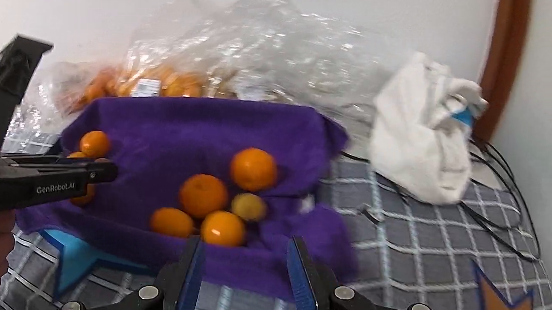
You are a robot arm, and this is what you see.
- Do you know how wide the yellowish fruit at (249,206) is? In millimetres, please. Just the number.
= 30
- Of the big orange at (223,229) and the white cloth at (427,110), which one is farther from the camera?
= white cloth
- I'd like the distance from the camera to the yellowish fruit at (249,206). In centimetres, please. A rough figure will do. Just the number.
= 22
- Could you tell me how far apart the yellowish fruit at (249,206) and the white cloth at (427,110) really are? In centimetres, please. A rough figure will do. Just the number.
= 22
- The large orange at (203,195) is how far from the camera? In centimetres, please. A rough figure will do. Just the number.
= 22
